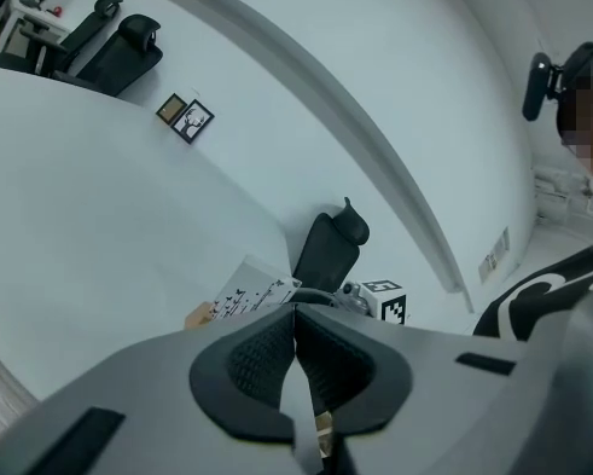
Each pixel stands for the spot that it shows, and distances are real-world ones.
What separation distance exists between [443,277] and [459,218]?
657mm

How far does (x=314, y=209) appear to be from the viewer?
1.011 meters

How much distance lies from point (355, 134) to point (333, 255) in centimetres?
66.5

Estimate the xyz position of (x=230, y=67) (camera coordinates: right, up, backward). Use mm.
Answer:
(-339, 862, -672)

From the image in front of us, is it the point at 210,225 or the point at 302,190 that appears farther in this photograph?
the point at 302,190

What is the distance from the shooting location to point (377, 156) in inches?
36.52

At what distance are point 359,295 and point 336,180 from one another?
81.0 cm

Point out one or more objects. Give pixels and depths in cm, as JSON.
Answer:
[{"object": "card", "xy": [248, 290], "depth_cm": 21.0}]

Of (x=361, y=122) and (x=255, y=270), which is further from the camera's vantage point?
(x=361, y=122)

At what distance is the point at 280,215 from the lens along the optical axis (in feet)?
3.292

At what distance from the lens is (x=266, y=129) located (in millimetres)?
825

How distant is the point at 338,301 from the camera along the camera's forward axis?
272 millimetres

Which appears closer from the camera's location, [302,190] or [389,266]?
[302,190]

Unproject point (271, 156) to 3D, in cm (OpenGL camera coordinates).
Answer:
(-13.1, 41.7, -87.9)

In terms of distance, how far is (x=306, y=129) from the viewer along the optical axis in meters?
0.845

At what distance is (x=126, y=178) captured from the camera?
0.296 metres

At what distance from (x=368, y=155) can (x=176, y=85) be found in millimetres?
1126

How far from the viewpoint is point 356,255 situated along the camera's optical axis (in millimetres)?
1097
